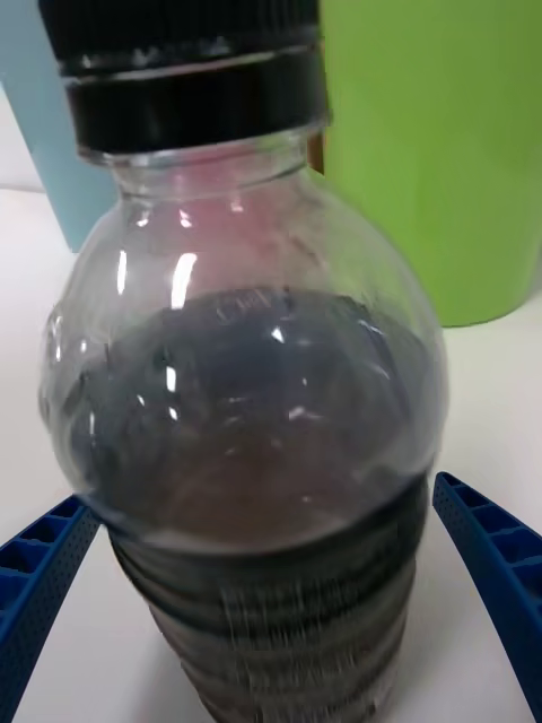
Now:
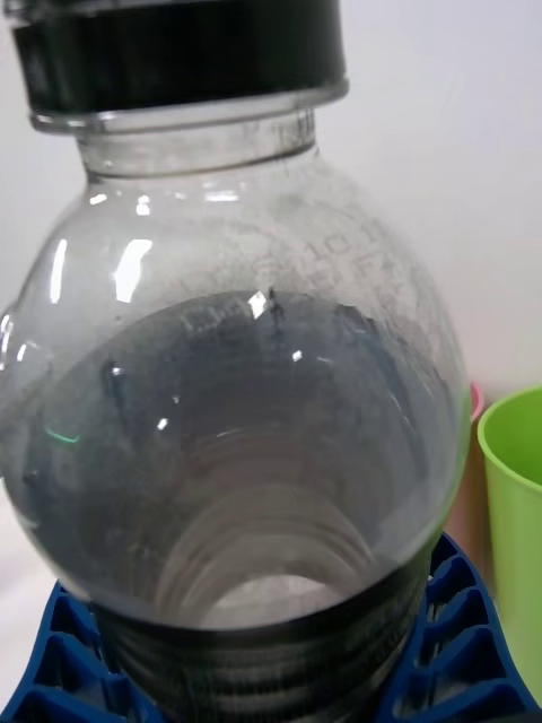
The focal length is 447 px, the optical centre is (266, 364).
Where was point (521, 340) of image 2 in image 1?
out of view
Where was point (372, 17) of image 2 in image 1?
out of view
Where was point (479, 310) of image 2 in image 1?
out of view
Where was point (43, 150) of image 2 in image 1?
out of view
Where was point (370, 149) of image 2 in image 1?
out of view
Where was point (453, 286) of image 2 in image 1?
out of view
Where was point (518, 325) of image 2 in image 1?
out of view
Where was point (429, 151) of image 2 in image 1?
out of view
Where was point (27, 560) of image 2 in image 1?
out of view
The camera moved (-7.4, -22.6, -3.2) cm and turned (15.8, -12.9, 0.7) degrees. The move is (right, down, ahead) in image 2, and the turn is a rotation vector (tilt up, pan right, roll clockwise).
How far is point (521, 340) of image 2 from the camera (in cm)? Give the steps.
Same point in image 1: out of view, so can't triangulate
Estimated depth ≈ 38.8 cm
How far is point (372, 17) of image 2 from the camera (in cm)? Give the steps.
Same point in image 1: out of view, so can't triangulate
Estimated depth ≈ 36.5 cm
